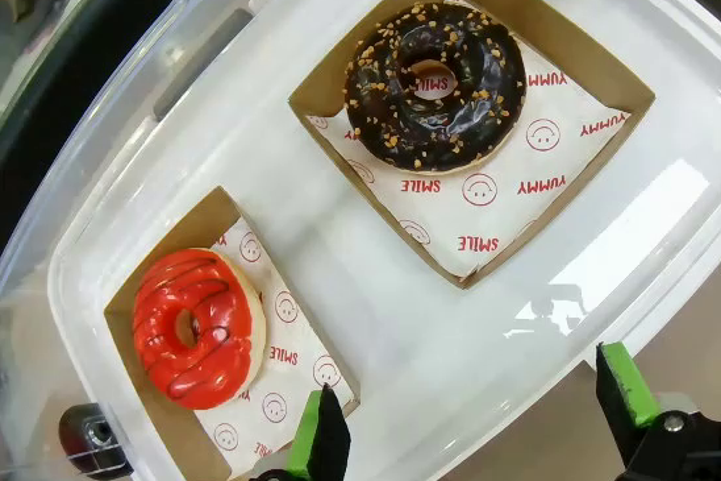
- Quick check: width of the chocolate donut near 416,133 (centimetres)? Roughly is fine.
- 9 cm.
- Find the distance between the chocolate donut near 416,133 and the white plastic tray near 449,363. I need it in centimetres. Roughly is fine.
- 12 cm.
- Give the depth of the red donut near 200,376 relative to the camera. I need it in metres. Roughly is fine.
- 0.24 m.
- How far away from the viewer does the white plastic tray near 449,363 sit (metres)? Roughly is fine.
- 0.23 m.
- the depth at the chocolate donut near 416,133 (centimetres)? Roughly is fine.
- 22 cm.
